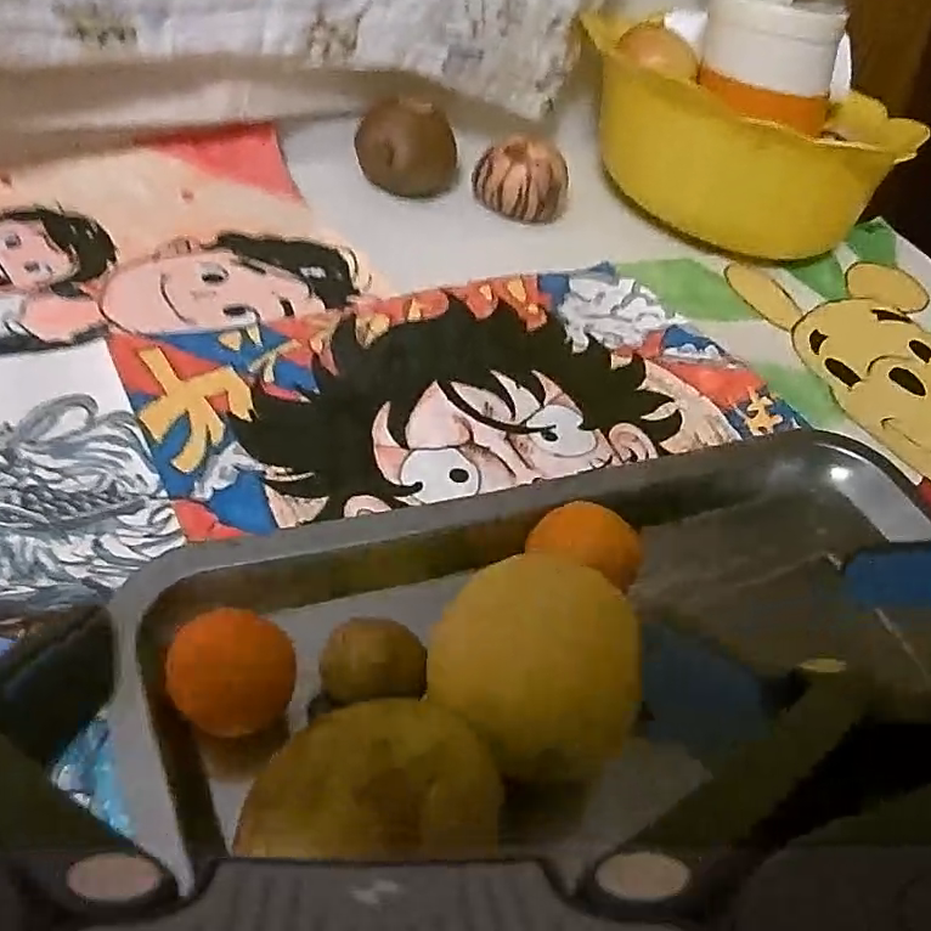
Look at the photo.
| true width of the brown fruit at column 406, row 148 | 57 millimeters |
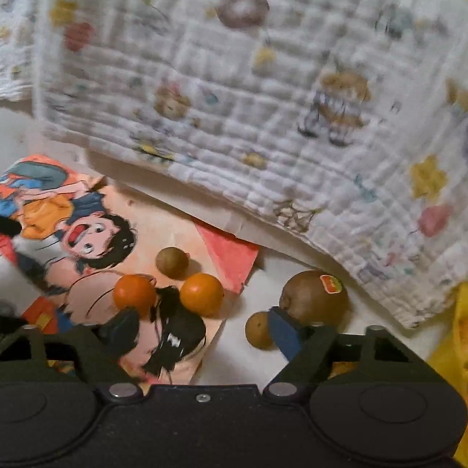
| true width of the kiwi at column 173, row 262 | 29 millimeters |
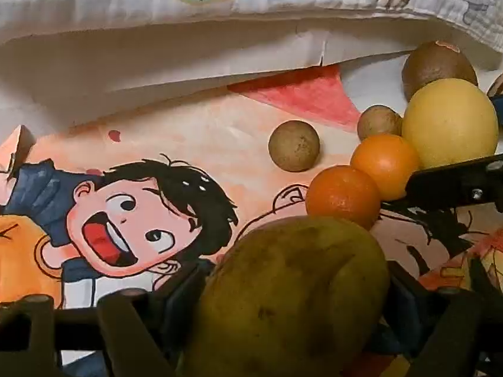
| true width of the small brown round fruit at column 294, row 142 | 27 millimeters |
